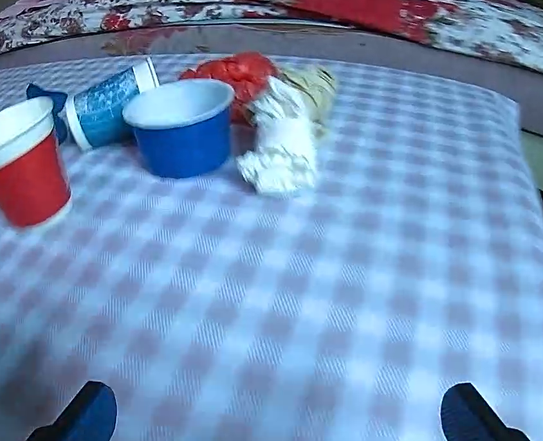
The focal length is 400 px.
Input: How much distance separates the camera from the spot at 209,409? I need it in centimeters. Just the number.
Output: 15.1
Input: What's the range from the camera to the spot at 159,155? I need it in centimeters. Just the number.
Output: 27.0
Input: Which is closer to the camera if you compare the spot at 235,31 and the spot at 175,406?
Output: spot at 175,406
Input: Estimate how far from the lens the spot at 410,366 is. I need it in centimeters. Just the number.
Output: 16.1
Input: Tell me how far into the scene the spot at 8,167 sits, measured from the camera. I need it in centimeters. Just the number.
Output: 20.9
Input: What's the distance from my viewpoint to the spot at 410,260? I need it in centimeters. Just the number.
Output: 21.2
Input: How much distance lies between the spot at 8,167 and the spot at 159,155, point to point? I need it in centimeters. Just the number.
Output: 10.6
